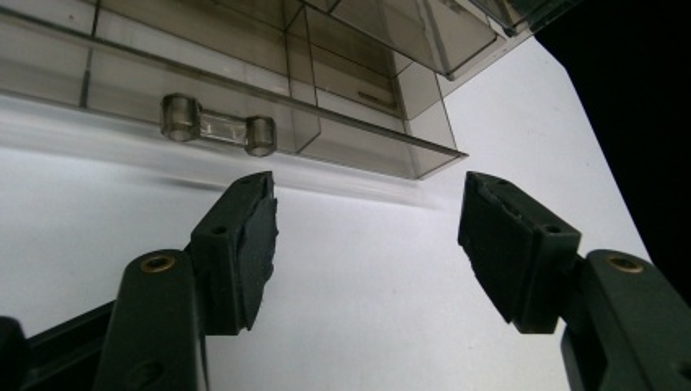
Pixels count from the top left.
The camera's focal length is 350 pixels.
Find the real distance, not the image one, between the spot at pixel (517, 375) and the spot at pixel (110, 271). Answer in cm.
roughly 19.4 centimeters
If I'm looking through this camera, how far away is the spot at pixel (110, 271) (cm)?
roughly 9.1 centimeters
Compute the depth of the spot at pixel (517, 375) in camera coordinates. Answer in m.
roughly 0.184 meters
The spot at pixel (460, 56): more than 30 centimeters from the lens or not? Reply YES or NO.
NO
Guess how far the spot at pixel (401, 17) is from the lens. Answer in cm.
roughly 13.6 centimeters
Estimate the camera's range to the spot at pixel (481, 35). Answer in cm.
roughly 15.0 centimeters
